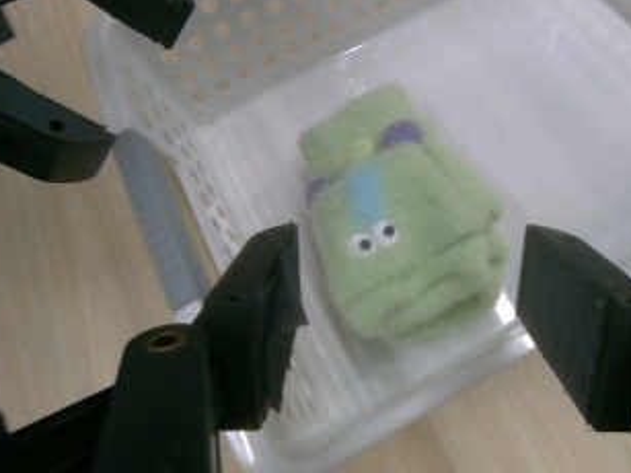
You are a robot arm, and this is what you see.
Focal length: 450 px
<question>what length is the green glove</question>
<answer>0.123 m.</answer>
<question>check: width of the green glove < 0.06 m? Return a boolean.</question>
<answer>False</answer>
